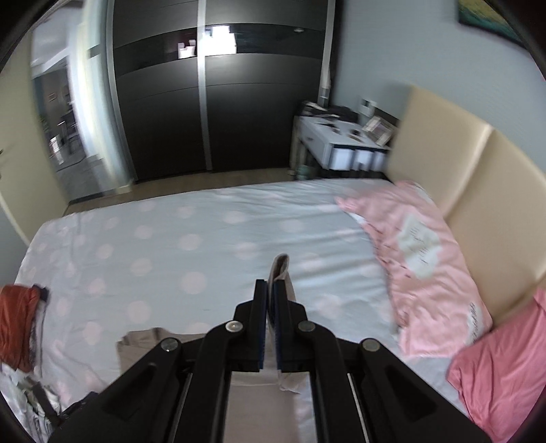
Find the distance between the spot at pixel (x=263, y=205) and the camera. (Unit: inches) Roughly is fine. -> 29 in
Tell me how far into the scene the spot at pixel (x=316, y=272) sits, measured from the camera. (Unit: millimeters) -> 571 mm
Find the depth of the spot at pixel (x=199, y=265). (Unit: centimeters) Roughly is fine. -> 56 cm
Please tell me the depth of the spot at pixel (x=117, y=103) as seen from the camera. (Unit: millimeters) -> 1094 mm
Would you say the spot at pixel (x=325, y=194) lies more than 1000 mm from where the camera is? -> nope
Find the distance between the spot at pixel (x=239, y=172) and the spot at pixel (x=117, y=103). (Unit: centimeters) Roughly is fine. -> 126 cm
